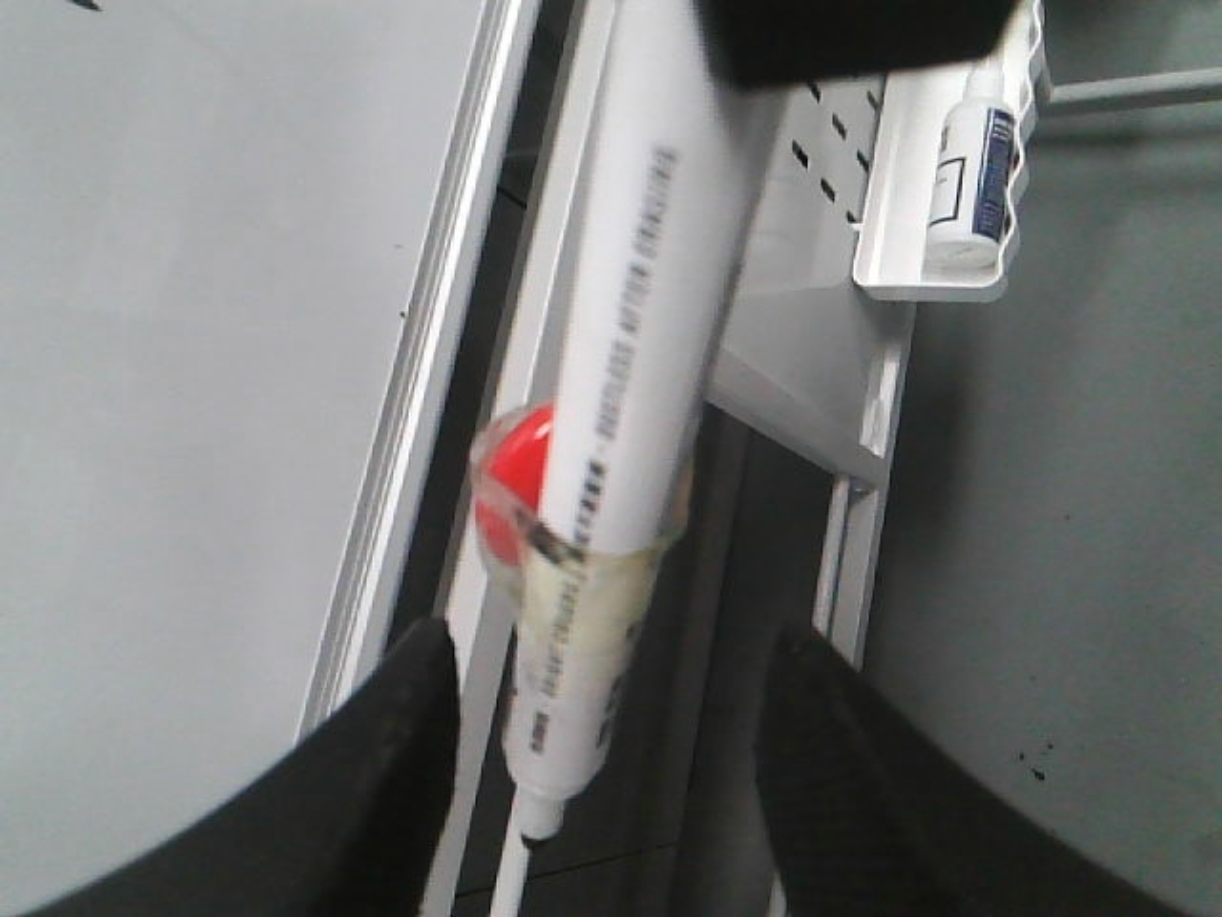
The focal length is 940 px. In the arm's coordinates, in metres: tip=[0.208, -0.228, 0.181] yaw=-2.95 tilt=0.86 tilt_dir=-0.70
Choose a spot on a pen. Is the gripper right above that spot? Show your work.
Pen: at (640, 362)
Where the gripper would land: (609, 688)
Offset right in the picture ≈ 0.024 m
Offset up in the picture ≈ 0.029 m
Picture right, in the arm's axes = (cos(yaw), sin(yaw)) = (cos(-2.95), sin(-2.95)) = (-0.982, -0.190)
Picture up, in the arm's axes = (-sin(yaw), cos(yaw)) = (0.190, -0.982)
Move = offset right × picture right + offset up × picture up = 0.024 × (-0.982, -0.190) + 0.029 × (0.190, -0.982) = (-0.018, -0.033) m
Goal = tip + move = (0.208, -0.228) + (-0.018, -0.033) = (0.190, -0.261) m
Length of the move = √((-0.018)² + (-0.033)²) = 0.038 m
Lined up (within 0.02 m)? 0.038 ≥ 0.02, so no
